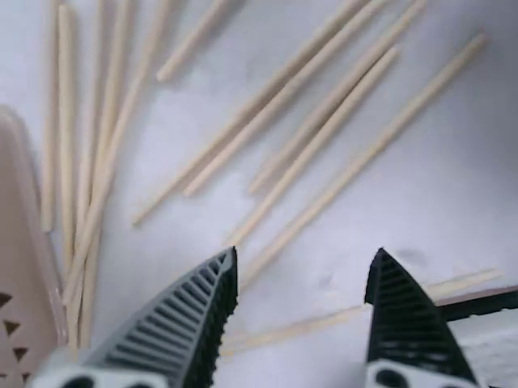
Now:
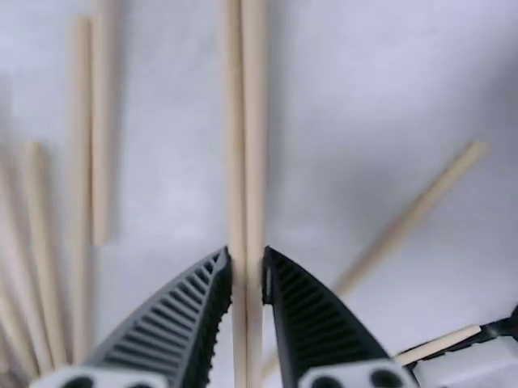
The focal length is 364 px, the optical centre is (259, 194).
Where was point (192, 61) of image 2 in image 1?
out of view
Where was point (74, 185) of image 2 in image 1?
[143, 41]
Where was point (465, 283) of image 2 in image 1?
[486, 213]
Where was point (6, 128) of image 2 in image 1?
out of view
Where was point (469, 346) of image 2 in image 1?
[499, 308]
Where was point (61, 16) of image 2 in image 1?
out of view
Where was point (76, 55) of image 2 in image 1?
out of view
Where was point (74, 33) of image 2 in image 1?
out of view
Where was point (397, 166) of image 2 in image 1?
[408, 55]
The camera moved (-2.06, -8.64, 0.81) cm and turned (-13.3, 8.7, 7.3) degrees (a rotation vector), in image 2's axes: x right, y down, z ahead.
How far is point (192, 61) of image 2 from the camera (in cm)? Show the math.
Same point in image 1: out of view, so can't triangulate
Depth ≈ 10.1 cm
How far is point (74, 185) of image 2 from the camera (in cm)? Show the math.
Same point in image 1: (143, 41)
Lens distortion: small
Corrected for the turn = (143, 41) rotated by (13.3, -8.7, -7.3) degrees = (27, -63)
Parallax in y = -63 - 185 = -248 px
Pixels from centre = -63 - 194 = -257 px
Depth = (focal length × move down - pixels from centre × move ahead) / parallax = (364 × (-8.64) - (-257) × 0.81) / (-248) = (-3144.96 - (-208.17)) / (-248) = -2936.79 / (-248) = 11.8 cm
